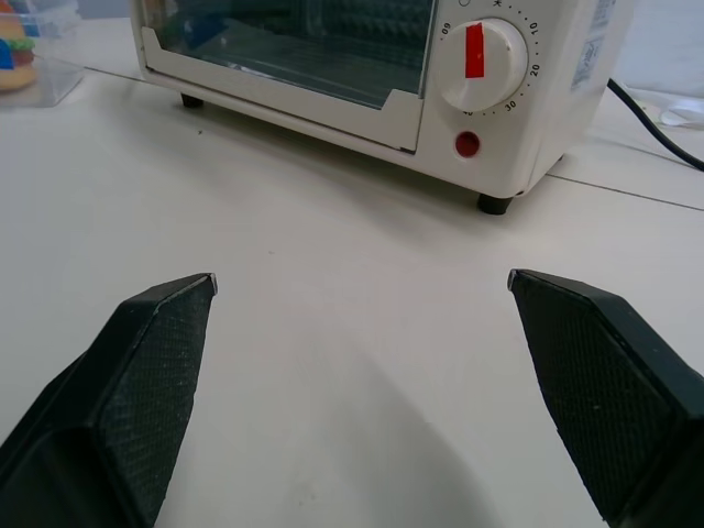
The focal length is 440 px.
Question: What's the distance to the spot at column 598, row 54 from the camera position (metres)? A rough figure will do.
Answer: 0.24 metres

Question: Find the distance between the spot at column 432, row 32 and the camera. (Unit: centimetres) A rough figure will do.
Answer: 22 centimetres

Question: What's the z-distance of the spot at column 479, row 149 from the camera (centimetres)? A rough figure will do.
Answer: 22 centimetres

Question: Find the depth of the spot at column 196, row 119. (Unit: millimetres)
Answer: 355 millimetres

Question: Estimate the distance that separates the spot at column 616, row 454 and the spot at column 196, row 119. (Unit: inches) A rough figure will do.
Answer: 14 inches

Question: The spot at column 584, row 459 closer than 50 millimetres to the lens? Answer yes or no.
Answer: no

